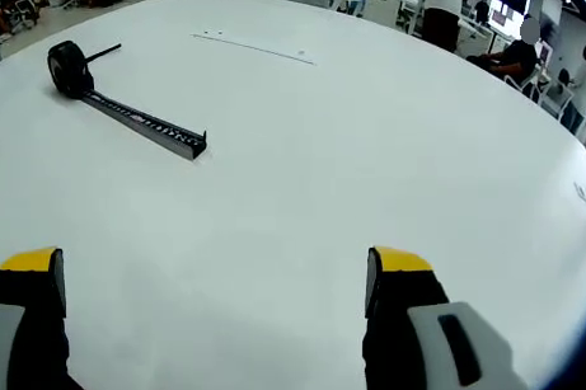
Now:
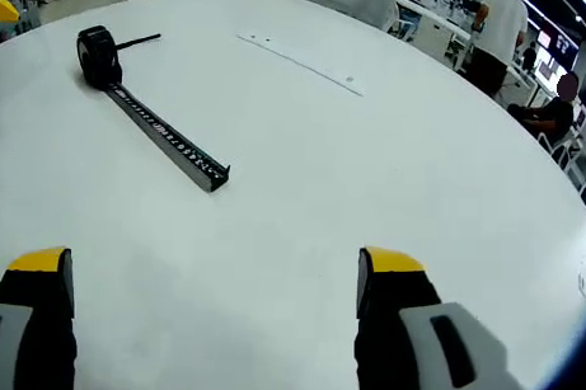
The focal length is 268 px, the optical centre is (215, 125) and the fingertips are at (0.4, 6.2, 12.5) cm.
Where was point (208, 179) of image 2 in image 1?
[188, 148]
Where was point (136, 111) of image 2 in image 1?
[113, 108]
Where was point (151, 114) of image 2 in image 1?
[127, 108]
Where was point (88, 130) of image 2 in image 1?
[71, 132]
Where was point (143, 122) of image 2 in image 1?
[120, 116]
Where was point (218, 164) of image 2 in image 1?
[194, 134]
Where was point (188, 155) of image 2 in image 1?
[167, 133]
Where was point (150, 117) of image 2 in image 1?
[126, 111]
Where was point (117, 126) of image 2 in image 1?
[96, 125]
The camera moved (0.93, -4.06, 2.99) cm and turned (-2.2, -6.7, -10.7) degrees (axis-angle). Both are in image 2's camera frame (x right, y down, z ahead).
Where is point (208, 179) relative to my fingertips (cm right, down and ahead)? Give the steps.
Same point in image 1: (188, 148)
Lens distortion: small
Corrected for the turn = (188, 148) rotated by (2.2, 6.7, 10.7) degrees = (216, 135)
Parallax in y = 135 - 179 = -44 px
Pixels from centre = 135 - 125 = 10 px
Depth = (focal length * move down - pixels from centre * move ahead) / parallax = (268 * (-4.06) - 10 * 2.99) / (-44) = (-1088.08 - 29.9) / (-44) = -1117.98 / (-44) = 25.4 cm
Right of the camera ~ -0.7 cm
Down from the camera ~ 5.3 cm
Offset = (right, down, depth) - fingertips = (-0.7, 5.3, 25.4) - (0.4, 6.2, 12.5) = (-1.1, -0.9, 12.9) cm
Between the fingers? no
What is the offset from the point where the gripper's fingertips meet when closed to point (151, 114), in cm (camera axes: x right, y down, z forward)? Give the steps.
Same point in image 1: (127, 108)
Lens distortion: too large to triangulate
Estimated depth ~ 33.1 cm
Right of the camera = (x - centre x) * depth / focal length = (151 - 215) * 33.1 / 268 = -7.9 cm
Down from the camera = (y - centre y) * depth / focal length = (114 - 125) * 33.1 / 268 = -1.4 cm
Offset = (right, down, depth) - fingertips = (-7.9, -1.4, 33.1) - (0.4, 6.2, 12.5) = (-8.3, -7.6, 20.6) cm
Between the fingers? no
